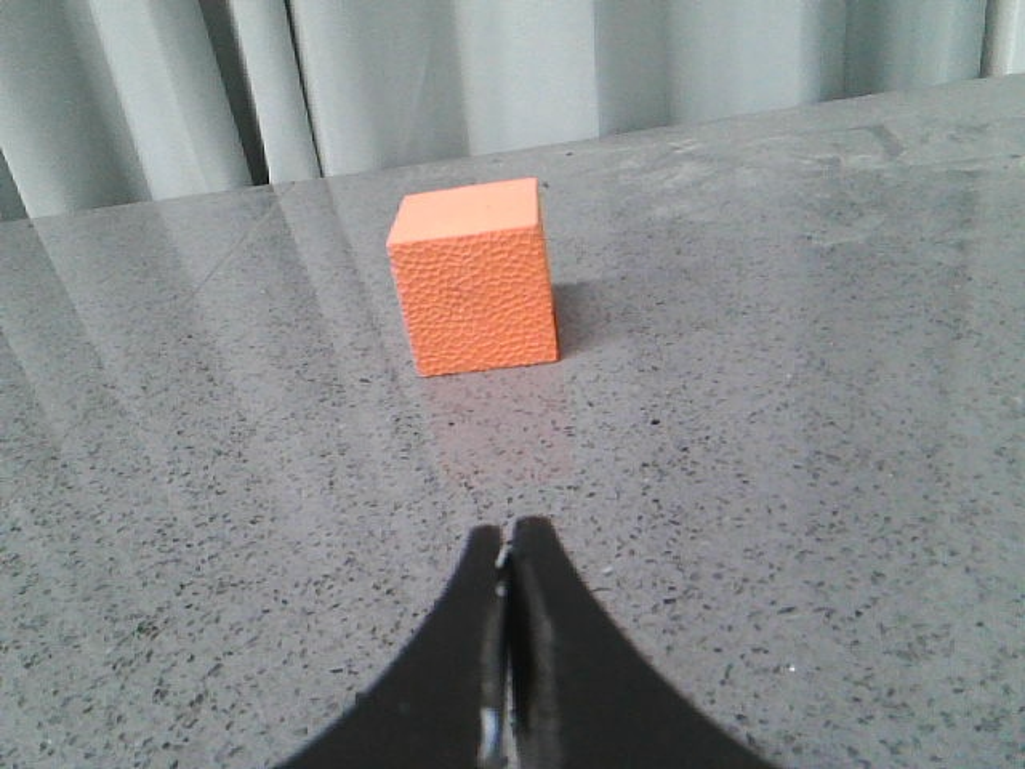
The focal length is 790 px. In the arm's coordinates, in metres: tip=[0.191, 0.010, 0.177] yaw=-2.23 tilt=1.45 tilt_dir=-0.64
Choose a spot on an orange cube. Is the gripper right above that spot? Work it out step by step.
Orange cube: at (473, 279)
Going straight down, the gripper lands: below the image
Error right in the image ≈ -0.021 m
Error up in the image ≈ 0.197 m
Image right, in the arm's axes = (cos(yaw), sin(yaw)) = (cos(-2.23), sin(-2.23)) = (-0.612, -0.790)
Image up, in the arm's axes = (-sin(yaw), cos(yaw)) = (0.790, -0.612)
Move = error right × image right + error up × image up = -0.021 × (-0.612, -0.790) + 0.197 × (0.790, -0.612) = (0.168, -0.104) m
Target = tip + move = (0.191, 0.010) + (0.168, -0.104) = (0.359, -0.094) m
Distance to move = √(0.168² + (-0.104)²) = 0.198 m
Lined up (within 0.02 m)? 0.198 ≥ 0.02, so no
